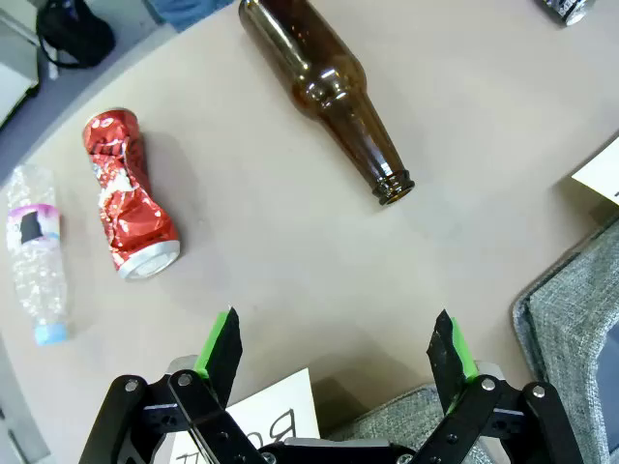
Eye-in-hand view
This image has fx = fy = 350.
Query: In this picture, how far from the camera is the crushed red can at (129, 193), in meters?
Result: 0.225
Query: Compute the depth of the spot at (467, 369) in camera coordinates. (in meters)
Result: 0.099
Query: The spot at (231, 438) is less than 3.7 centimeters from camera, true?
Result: nope
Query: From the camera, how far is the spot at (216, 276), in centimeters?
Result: 25.6
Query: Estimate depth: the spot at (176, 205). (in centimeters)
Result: 26.7
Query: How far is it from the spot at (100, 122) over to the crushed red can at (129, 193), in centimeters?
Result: 6.9
